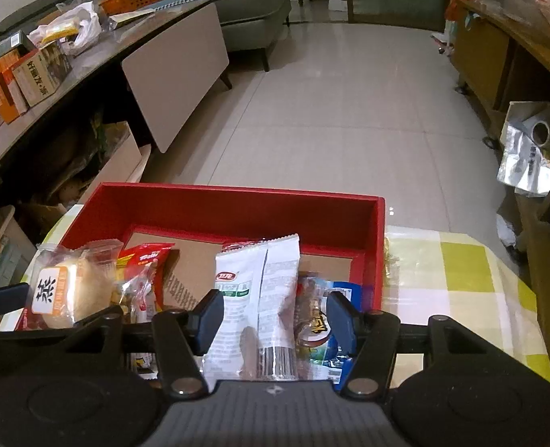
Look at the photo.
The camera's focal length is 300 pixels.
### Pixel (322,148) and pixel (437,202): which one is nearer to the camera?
pixel (437,202)

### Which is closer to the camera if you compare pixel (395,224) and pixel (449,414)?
pixel (449,414)

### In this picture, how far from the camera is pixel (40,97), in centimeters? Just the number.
37.6

